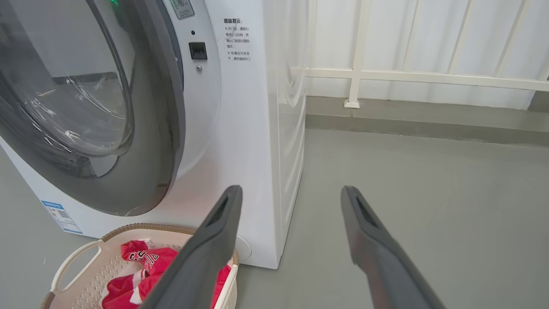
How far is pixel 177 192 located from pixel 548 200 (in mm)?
1000

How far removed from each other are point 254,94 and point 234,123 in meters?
0.055

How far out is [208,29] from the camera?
0.305m

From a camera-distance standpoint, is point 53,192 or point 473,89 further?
point 473,89

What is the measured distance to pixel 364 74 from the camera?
1.038 meters

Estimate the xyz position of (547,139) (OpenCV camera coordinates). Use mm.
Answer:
(1097, -59, 921)

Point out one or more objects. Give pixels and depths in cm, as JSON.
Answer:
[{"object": "washing machine", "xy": [248, 122], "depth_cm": 34.4}]

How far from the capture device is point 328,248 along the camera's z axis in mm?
586

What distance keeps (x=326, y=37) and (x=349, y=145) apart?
49.0 cm

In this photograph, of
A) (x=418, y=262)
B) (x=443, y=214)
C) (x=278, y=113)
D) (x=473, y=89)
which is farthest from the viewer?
(x=473, y=89)

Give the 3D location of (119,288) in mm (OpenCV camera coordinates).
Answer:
(-289, 250, 459)

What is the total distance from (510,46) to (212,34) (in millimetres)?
1222

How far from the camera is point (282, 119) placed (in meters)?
0.408

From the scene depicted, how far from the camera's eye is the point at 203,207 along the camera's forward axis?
0.462 m

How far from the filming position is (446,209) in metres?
0.668

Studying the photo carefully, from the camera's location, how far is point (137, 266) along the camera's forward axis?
495mm

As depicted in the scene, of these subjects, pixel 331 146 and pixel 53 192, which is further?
pixel 331 146

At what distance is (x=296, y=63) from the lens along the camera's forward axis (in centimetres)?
49.2
